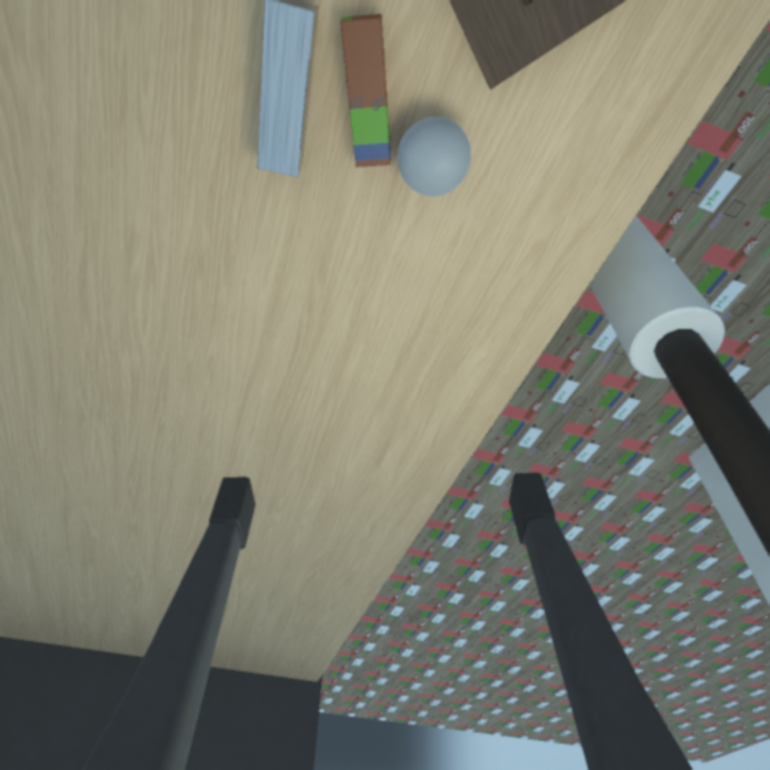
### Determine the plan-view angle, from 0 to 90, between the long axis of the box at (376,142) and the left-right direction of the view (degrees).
86

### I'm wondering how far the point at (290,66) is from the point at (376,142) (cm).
8

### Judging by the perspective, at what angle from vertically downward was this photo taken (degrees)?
41

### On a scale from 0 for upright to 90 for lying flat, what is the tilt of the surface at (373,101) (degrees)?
90

